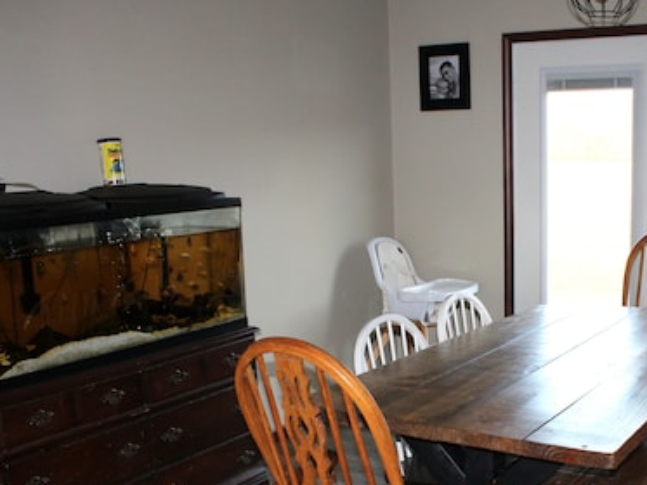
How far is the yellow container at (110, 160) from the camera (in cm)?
343.2
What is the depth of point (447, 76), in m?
5.242
